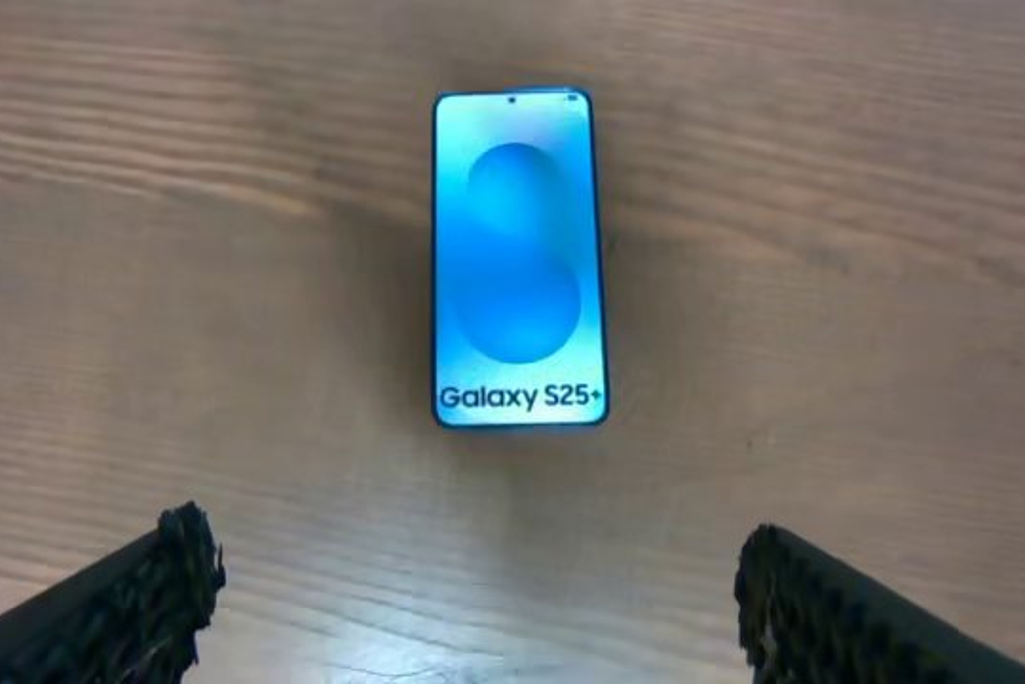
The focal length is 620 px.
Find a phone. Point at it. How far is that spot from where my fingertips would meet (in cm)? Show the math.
Where the fingertips would meet: at (471, 561), depth ≈ 9.5 cm
Phone: at (517, 268), depth ≈ 27.0 cm
Ahead = object depth - fingertip depth = 27.0 - 9.5 = 17.5 cm
Right of the fingertips ≈ 1.8 cm
Down from the fingertips ≈ -6.6 cm
Distance = √(ahead² + right² + down²) = √(17.5² + 1.8² + (-6.6)²) = 18.8 cm
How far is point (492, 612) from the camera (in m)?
0.251
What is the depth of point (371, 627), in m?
0.250
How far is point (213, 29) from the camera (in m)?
0.305
